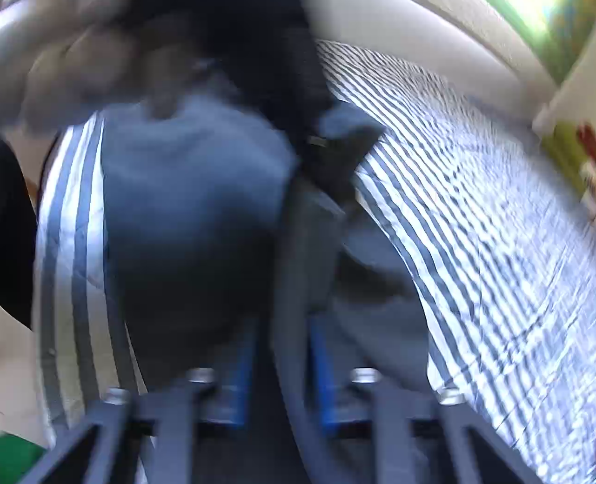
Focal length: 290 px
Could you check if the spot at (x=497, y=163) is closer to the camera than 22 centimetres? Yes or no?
No
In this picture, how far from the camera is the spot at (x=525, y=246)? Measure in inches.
Looks like 12.5 inches.
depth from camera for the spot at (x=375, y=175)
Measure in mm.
Depth: 288 millimetres.
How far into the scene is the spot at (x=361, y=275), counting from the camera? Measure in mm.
About 197 millimetres from the camera.
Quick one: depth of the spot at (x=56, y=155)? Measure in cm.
Roughly 18.1 centimetres.
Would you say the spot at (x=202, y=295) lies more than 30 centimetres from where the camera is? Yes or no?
No
